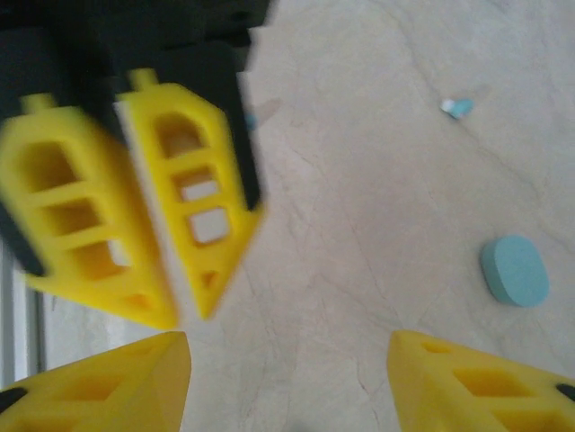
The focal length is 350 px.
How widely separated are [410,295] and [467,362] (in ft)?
0.79

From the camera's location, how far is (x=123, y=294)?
8.5cm

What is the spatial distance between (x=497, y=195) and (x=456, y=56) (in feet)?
0.49

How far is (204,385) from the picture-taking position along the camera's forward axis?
0.27 metres

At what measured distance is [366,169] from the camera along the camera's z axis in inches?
12.67

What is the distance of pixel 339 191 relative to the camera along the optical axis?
0.32 meters

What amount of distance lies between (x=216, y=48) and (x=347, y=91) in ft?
0.94

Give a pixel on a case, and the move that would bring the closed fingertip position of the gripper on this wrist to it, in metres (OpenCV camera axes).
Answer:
(514,271), offset (0.187, 0.009, 0.192)

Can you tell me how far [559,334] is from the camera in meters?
0.30

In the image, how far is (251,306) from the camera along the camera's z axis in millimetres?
289

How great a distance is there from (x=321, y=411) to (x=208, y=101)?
27.0 cm

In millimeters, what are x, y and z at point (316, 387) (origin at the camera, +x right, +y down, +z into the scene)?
(26, 135, 279)

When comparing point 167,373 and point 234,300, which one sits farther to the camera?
point 234,300

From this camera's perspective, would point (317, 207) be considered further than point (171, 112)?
Yes

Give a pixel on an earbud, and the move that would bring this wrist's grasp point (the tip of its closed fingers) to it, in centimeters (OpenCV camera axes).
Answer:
(457, 108), offset (16.2, -13.7, 23.5)

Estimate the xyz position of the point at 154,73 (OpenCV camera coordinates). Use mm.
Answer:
(-27, -31, 75)

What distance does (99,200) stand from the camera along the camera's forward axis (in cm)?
7.7

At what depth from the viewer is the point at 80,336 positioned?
10.82 inches

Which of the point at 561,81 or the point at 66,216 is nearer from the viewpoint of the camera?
the point at 66,216
